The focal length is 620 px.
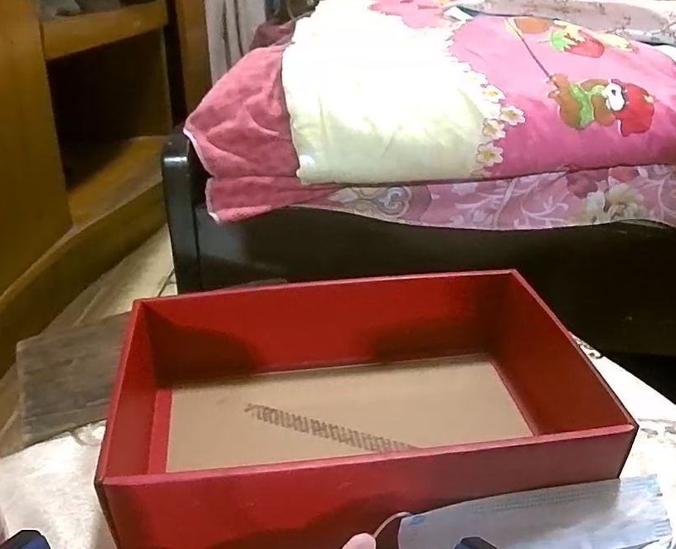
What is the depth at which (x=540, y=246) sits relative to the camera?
598mm

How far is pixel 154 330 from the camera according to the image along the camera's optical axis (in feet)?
1.405

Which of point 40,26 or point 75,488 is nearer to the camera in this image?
point 75,488

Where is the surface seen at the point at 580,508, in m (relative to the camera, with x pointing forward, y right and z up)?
(0.306, 0.137, -0.121)

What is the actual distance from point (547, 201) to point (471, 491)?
0.357 meters

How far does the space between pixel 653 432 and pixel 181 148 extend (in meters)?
0.470

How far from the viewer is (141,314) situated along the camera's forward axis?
16.35 inches

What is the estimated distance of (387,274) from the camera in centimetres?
61.6

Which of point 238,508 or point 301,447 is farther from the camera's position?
point 301,447

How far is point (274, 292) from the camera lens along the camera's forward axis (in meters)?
0.438

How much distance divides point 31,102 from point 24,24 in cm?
13.2

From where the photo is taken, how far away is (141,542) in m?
0.280

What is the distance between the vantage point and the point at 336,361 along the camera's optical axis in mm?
461

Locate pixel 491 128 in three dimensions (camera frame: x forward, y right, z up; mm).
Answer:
(537, 138, 134)

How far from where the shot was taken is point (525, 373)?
42.9 cm

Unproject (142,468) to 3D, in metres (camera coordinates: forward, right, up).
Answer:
(0.342, -0.116, -0.114)

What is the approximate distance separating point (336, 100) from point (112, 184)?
851 millimetres

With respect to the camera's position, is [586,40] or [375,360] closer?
[375,360]

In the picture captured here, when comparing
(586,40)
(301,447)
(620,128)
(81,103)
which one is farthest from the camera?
(81,103)

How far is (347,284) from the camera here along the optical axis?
0.445 meters

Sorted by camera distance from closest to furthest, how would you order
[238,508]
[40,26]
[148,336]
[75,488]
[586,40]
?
1. [238,508]
2. [75,488]
3. [148,336]
4. [586,40]
5. [40,26]

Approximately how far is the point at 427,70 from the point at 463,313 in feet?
0.798

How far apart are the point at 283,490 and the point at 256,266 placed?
1.173 feet
